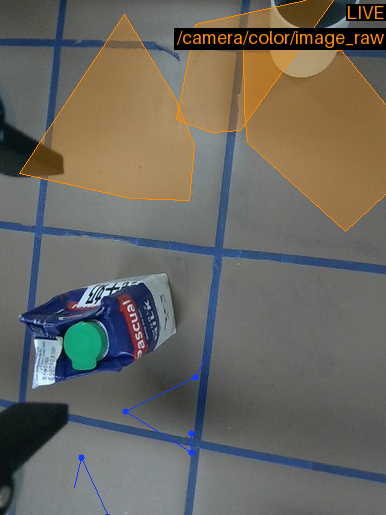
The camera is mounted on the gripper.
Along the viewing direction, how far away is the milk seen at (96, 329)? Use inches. It's 10.9 inches away.
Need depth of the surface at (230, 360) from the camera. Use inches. Close to 17.7 inches.
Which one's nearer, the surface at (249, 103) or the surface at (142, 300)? The surface at (142, 300) is closer to the camera.
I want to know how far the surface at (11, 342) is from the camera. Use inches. It's roughly 19.7 inches from the lens.
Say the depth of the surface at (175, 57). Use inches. About 18.0 inches from the camera.
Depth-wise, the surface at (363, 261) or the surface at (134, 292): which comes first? It looks like the surface at (134, 292) is nearer.
